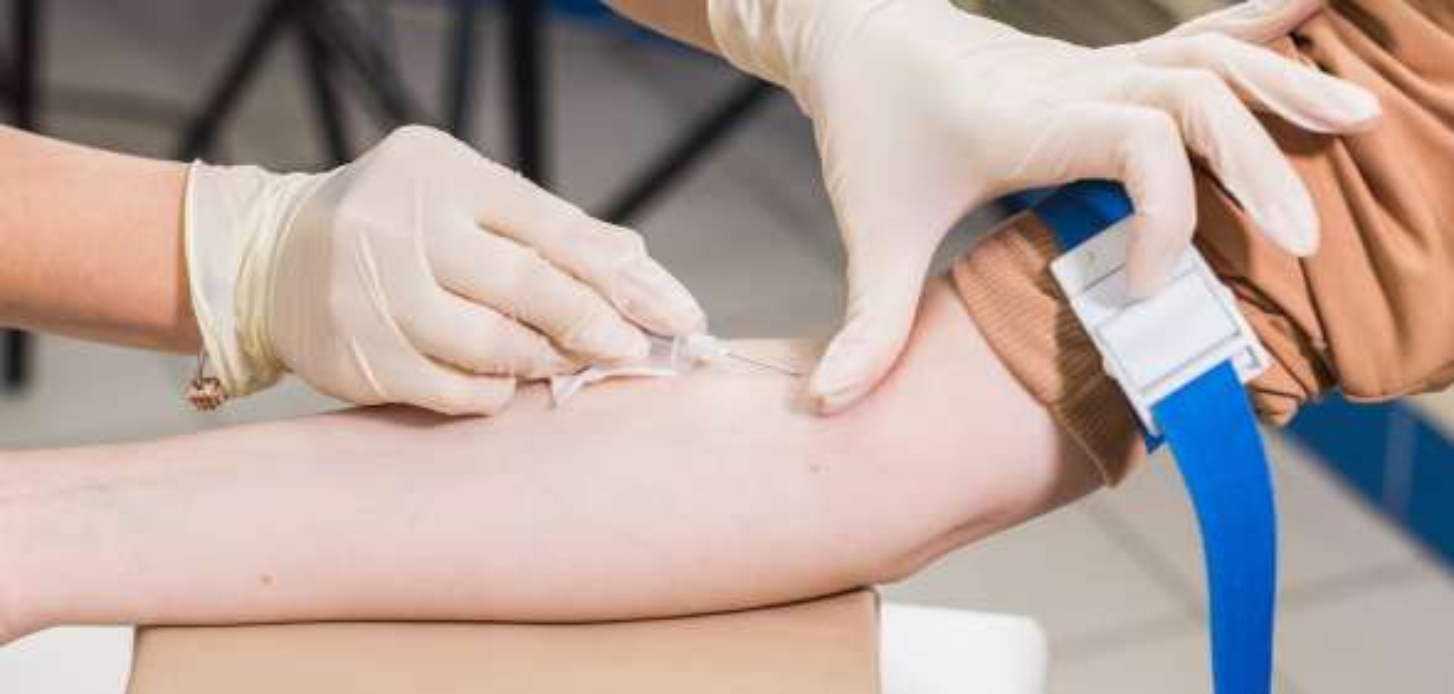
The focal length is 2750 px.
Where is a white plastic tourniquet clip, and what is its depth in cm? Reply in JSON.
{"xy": [1156, 322], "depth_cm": 82.8}
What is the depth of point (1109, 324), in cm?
83.6
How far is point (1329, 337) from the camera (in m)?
0.840
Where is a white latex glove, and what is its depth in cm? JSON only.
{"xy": [415, 280], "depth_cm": 89.1}
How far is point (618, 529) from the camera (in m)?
0.862
